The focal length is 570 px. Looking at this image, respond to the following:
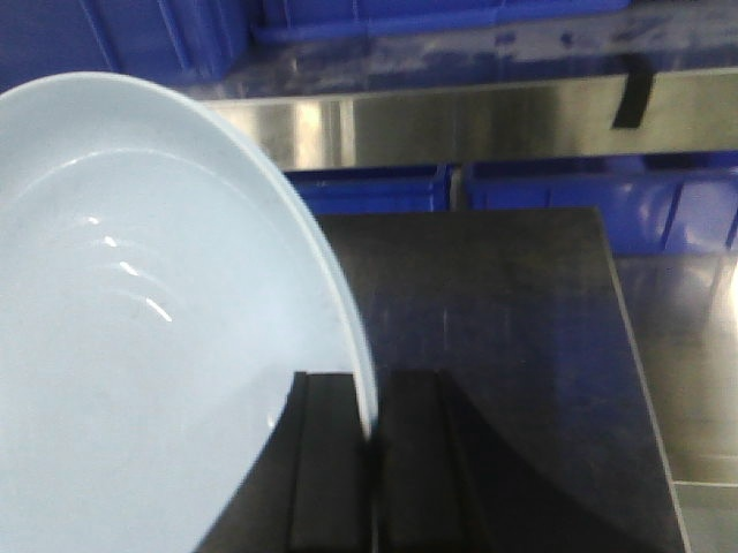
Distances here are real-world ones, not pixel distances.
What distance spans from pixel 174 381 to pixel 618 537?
122 mm

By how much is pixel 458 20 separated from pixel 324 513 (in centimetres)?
53.3

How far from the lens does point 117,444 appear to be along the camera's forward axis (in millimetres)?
163

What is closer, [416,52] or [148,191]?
[148,191]

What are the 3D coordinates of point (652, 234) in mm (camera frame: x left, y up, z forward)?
(-471, 38, 958)

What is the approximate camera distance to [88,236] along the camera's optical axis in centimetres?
17.0

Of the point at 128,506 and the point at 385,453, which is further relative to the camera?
the point at 128,506

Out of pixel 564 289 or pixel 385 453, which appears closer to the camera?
pixel 385 453

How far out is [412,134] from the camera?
0.42m

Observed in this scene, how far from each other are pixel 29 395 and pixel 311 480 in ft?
0.43

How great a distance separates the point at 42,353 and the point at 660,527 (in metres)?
0.26

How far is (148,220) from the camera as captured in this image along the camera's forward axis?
0.533 ft

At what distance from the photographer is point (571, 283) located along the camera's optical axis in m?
0.38

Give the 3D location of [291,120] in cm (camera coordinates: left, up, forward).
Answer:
(5.8, 10.3, 43.1)

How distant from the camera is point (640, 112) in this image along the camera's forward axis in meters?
0.38

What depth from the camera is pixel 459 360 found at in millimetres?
347

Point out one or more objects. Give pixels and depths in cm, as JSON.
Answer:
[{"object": "plate", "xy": [138, 346], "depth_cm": 16.2}]

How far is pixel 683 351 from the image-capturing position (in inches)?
33.23
